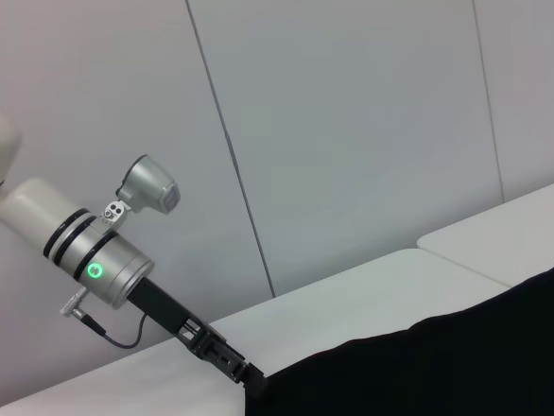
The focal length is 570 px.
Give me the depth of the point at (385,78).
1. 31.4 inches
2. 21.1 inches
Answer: 1. 31.4 inches
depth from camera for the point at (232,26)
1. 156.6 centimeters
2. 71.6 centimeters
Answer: 2. 71.6 centimeters
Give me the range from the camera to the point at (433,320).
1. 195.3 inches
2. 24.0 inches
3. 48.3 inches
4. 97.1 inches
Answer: 2. 24.0 inches
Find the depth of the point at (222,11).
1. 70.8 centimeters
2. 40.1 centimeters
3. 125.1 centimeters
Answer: 1. 70.8 centimeters
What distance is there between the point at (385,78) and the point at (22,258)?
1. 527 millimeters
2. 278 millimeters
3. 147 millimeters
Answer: 1. 527 millimeters
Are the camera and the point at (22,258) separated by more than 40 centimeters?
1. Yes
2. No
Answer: 1. Yes
